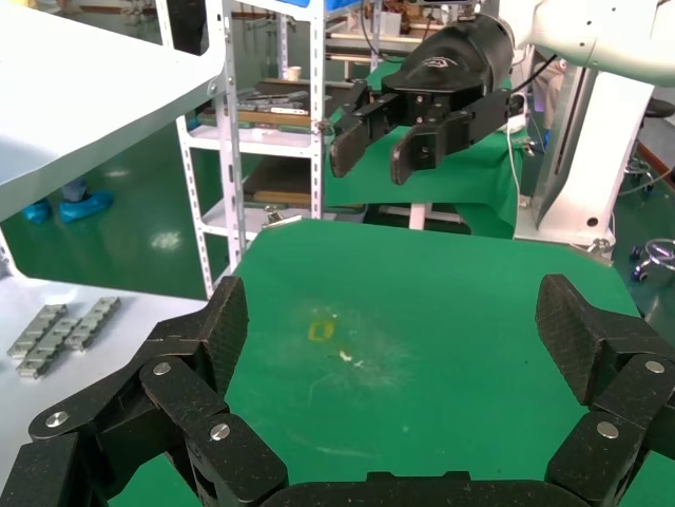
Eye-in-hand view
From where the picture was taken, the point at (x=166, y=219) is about 2489mm away.
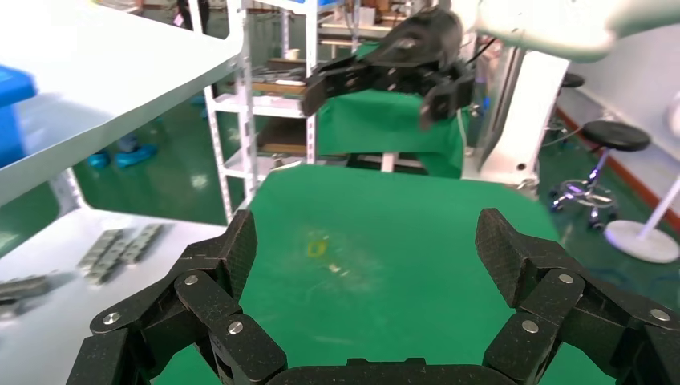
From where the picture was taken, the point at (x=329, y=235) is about 620mm away.
